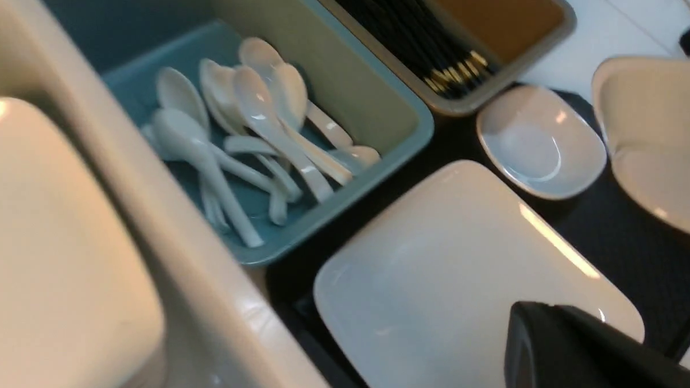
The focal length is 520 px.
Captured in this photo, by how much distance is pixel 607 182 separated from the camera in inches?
21.74

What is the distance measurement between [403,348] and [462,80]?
12.04 inches

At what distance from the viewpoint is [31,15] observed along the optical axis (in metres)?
0.35

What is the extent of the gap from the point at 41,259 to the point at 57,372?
76mm

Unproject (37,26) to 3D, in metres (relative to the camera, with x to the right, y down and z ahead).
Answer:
(-0.205, -0.112, 0.352)

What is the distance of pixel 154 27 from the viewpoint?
0.52 metres

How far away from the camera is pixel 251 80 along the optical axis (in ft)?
1.58

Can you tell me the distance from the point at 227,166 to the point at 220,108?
5.7 centimetres

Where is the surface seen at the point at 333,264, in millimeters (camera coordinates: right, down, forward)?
(-10, 61, 447)

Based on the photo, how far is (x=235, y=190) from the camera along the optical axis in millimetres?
483

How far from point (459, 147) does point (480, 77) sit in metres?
0.10

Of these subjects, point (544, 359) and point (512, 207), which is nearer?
point (544, 359)

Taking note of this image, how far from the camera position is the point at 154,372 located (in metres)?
0.35

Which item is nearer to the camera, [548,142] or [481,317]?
[481,317]

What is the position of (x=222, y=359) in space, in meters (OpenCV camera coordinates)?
(-0.086, 0.116, 0.364)

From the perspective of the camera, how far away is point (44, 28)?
352mm

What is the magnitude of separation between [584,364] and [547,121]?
1.752ft

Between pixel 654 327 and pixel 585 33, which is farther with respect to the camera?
pixel 585 33

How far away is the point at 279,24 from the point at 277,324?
33.5 centimetres

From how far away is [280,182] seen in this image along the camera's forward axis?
475 mm

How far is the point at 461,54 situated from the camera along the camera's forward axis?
0.60 meters

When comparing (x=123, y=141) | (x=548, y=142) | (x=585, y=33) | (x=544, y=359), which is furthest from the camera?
(x=585, y=33)

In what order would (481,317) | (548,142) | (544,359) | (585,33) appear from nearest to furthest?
(544,359), (481,317), (548,142), (585,33)
